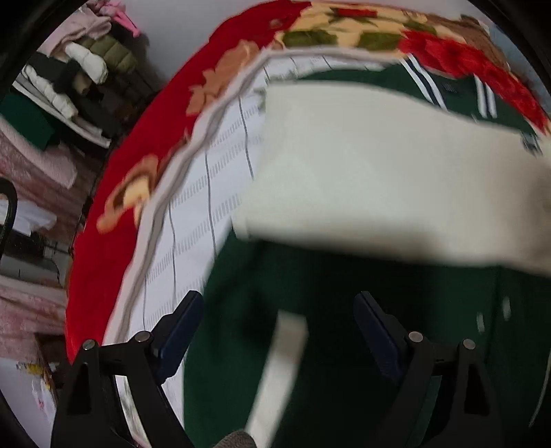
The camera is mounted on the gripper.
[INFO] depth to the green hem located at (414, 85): 19 cm
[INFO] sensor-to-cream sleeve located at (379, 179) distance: 17 cm
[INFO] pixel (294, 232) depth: 17 cm
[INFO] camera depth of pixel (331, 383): 12 cm
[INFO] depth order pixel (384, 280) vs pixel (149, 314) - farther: Pixel (149, 314)
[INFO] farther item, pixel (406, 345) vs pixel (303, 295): Pixel (303, 295)
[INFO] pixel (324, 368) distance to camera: 13 cm
